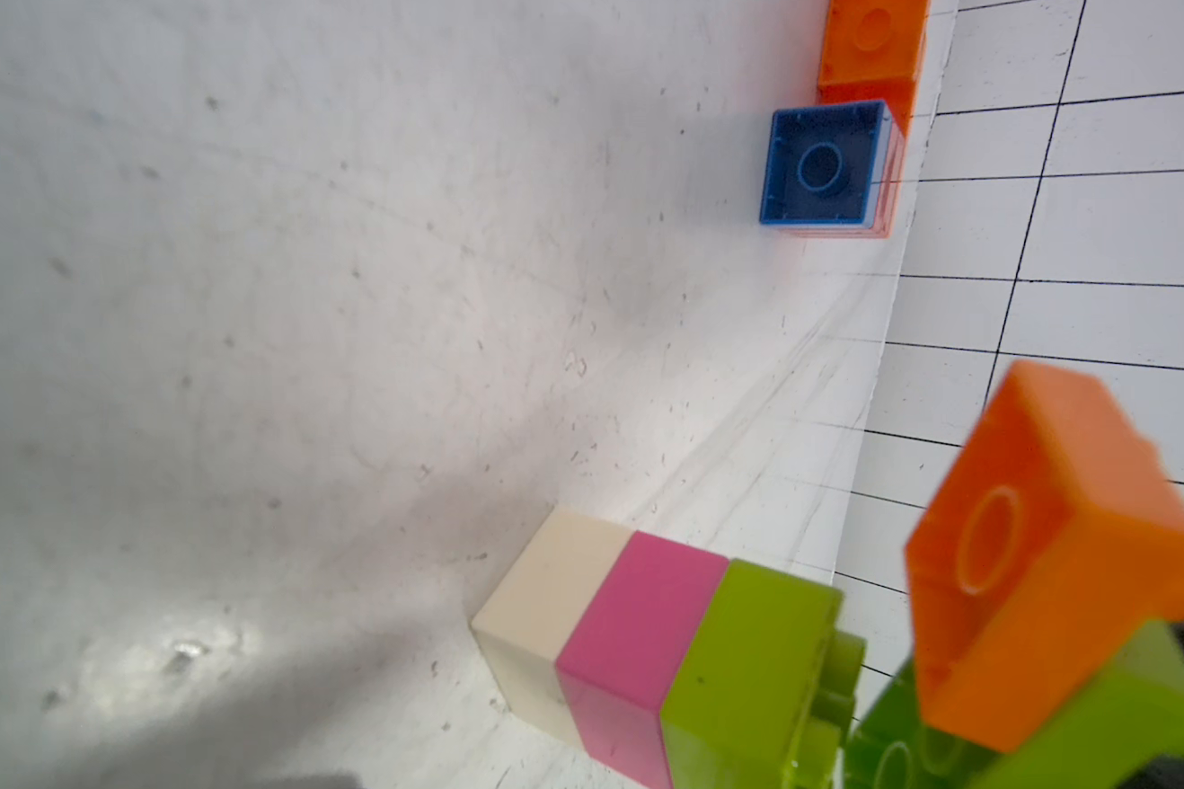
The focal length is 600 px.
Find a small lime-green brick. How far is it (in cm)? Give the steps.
Location: (756, 713)
Edges: (672, 686), (844, 731)
Size in the image = sqrt((844 - 672)**2 + (731 - 686)**2) = 178 px
Physical size ~ 2.8 cm
Depth = focal length * physical size / size in the image = 600 * 2.8 / 178 = 9.4 cm
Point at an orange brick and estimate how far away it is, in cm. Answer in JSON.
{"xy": [1062, 548], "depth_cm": 5.6}
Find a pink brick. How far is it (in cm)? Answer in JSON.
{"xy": [619, 660], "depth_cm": 10.2}
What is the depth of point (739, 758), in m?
0.088
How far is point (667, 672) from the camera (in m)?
0.099
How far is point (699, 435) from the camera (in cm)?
19.5
